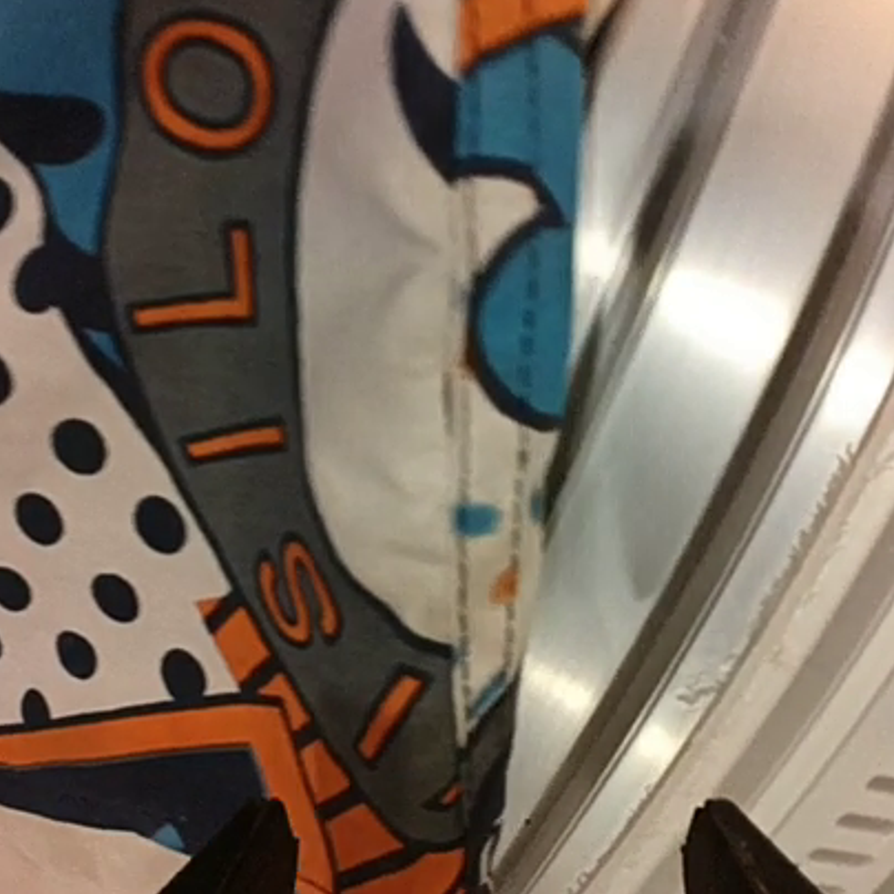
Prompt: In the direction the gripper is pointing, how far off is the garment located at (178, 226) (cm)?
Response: Looks like 4 centimeters.

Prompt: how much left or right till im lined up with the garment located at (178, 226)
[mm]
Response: Approximately 42 millimeters to the left.

